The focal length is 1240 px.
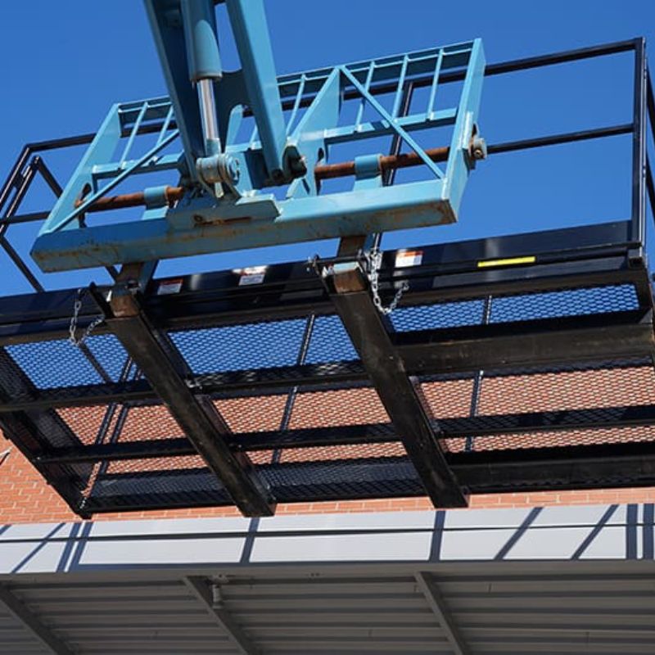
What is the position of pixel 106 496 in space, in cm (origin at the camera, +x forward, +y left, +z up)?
(940, 168, -128)

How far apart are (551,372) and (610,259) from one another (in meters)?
1.27

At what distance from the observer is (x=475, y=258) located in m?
7.09

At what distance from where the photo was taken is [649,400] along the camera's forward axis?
8.00 metres

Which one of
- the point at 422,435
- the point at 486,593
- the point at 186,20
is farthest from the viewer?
the point at 486,593

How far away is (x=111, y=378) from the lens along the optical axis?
8461 millimetres

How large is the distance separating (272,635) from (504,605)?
89.5 inches

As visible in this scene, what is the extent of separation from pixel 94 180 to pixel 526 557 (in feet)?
13.4

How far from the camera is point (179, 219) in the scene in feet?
22.8

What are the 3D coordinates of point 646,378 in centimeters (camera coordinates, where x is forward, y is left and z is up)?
(795, -204, -33)

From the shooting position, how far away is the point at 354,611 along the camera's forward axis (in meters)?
10.5

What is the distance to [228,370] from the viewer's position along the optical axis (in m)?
8.04

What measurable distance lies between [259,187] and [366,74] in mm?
1621

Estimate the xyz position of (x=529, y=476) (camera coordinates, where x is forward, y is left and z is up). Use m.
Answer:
(8.27, -1.35, -1.00)

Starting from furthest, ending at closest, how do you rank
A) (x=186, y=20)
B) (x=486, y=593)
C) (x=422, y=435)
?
(x=486, y=593) → (x=422, y=435) → (x=186, y=20)

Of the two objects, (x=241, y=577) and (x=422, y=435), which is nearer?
(x=422, y=435)

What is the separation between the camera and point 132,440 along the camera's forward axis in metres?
9.43

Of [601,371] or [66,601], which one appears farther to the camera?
[66,601]

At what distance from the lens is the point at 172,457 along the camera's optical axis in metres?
8.94

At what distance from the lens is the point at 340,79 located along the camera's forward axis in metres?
8.40

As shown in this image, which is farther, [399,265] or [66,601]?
[66,601]

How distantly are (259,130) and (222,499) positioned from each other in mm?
3182

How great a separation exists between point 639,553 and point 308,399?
8.47 ft
